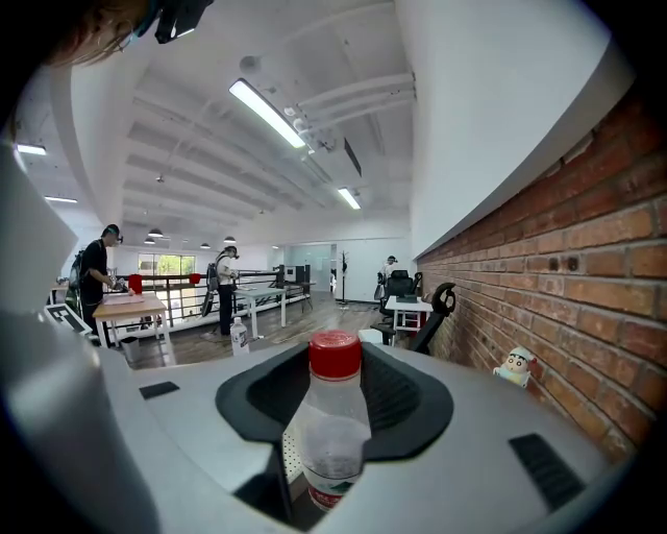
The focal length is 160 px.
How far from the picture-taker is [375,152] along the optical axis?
2.42 meters

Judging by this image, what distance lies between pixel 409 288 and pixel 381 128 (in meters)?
2.80

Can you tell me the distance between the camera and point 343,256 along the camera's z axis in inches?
207.48

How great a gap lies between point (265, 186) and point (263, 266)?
277.5 centimetres

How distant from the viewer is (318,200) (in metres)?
4.83

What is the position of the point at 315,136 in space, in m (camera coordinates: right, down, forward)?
(-0.267, -1.701, 1.712)

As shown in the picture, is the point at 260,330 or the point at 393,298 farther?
the point at 260,330

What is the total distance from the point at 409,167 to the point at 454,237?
231.2cm

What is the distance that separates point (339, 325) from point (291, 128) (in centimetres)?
337.9

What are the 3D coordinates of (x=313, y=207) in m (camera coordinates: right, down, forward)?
(-0.869, -2.285, 5.839)

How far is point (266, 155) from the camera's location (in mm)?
2710

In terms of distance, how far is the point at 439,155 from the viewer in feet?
2.71

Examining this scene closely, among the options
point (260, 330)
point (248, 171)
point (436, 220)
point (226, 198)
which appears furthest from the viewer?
point (226, 198)

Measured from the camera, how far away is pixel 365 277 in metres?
5.00

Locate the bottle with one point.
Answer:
(331,428)

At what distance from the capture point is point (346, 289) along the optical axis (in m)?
5.24

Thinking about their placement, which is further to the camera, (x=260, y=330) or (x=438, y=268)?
(x=260, y=330)

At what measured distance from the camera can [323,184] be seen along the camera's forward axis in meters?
4.12
